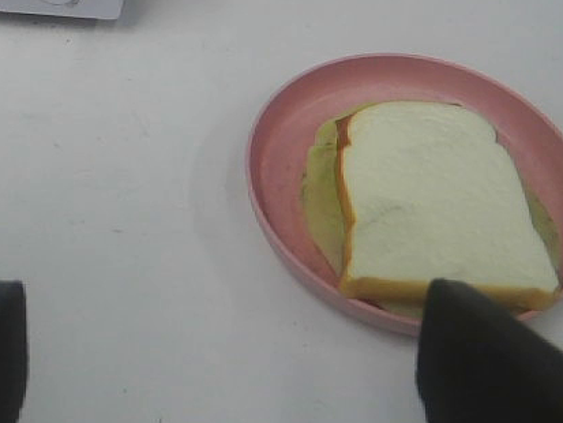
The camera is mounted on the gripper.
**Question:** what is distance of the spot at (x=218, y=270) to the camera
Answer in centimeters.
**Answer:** about 40.7 centimeters

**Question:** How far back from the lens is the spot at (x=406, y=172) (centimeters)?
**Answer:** about 39.8 centimeters

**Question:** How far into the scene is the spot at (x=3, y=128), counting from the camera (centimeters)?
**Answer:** about 45.1 centimeters

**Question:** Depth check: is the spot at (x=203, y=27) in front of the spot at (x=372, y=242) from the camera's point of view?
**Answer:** no

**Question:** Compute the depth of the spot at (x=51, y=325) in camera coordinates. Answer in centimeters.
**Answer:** about 37.6 centimeters

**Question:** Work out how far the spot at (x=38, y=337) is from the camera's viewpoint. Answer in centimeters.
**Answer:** about 37.1 centimeters

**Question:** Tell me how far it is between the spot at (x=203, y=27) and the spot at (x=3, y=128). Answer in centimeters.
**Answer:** about 17.5 centimeters

